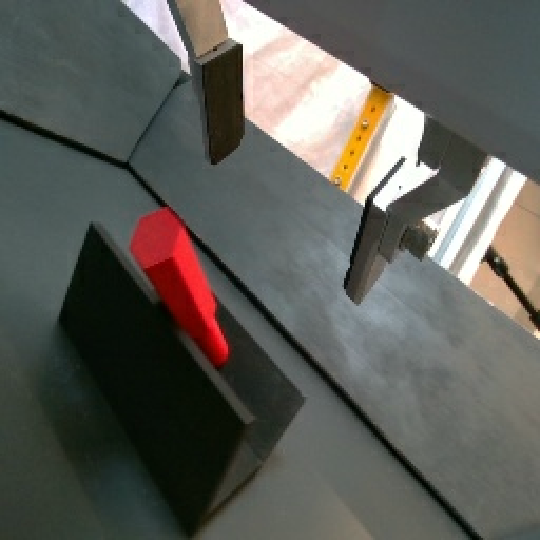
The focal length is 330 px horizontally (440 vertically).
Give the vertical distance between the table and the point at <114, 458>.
0.000 metres.
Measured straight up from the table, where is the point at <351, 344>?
0.035 metres.
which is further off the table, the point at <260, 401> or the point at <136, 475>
The point at <260, 401>.
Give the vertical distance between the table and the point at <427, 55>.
0.144 metres.
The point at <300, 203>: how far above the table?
0.102 metres.
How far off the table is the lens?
0.116 metres.
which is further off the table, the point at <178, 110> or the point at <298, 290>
The point at <178, 110>.
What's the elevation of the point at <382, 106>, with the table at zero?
0.261 metres.
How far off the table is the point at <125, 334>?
0.028 metres.
